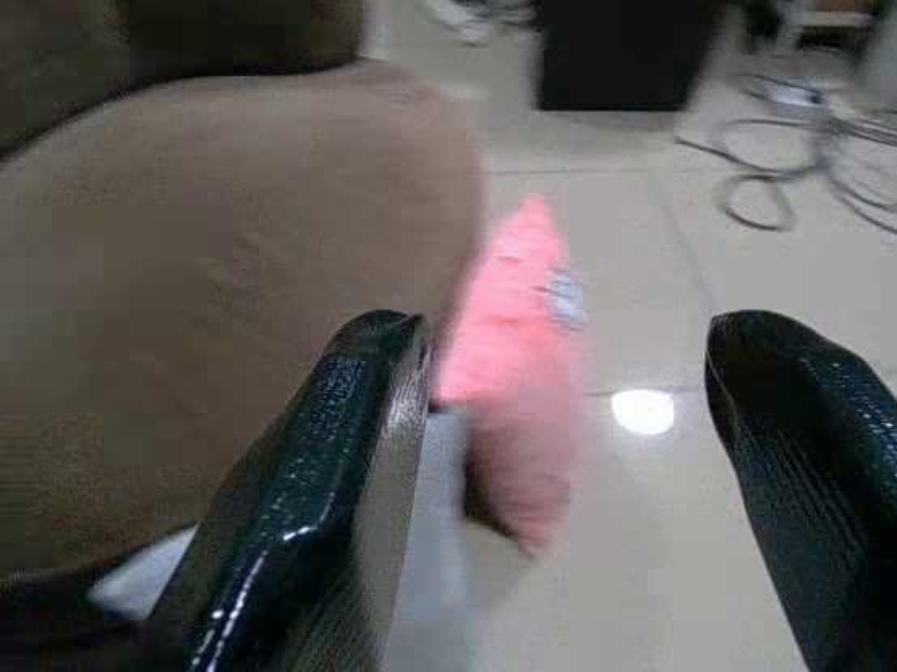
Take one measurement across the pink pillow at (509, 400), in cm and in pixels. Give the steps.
Physical size ≈ 35.9 cm
Edges: (507, 221), (511, 533)
Size in the image = √((511 − 507)² + (533 − 221)²) = 312 px
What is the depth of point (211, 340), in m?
0.55
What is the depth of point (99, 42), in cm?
79.3
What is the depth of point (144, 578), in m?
0.43
